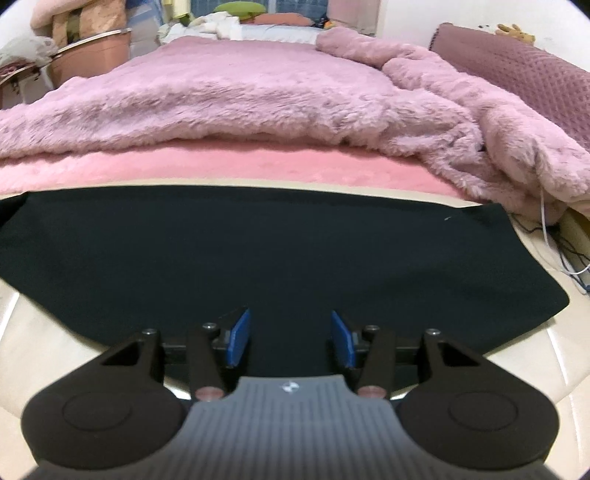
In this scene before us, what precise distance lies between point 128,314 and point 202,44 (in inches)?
68.76

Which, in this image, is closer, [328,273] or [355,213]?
[328,273]

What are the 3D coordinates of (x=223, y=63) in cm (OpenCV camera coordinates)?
(-20.9, -56.7, 68.9)

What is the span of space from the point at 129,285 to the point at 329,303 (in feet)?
0.489

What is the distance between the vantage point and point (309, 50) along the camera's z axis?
1.324 metres

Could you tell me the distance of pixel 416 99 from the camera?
36.4 cm

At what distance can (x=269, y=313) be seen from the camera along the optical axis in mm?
178

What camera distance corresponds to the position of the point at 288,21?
5.532 ft

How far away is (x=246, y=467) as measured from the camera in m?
0.035

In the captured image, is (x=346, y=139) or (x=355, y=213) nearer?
(x=355, y=213)

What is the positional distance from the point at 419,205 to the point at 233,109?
280mm

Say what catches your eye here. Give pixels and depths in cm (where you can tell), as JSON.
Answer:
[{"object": "cream padded bench", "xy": [33, 332]}, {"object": "black pants", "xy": [280, 254], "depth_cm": 21.7}]

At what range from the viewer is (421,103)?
36.0 cm

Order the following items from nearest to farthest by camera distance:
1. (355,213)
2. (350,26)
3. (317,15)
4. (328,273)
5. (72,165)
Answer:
(328,273), (355,213), (72,165), (350,26), (317,15)

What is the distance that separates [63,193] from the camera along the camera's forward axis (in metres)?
0.290

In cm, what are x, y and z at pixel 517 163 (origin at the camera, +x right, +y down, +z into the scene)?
(31.1, -11.8, 27.2)

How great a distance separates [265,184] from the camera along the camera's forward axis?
336 millimetres

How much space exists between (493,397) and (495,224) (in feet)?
1.077
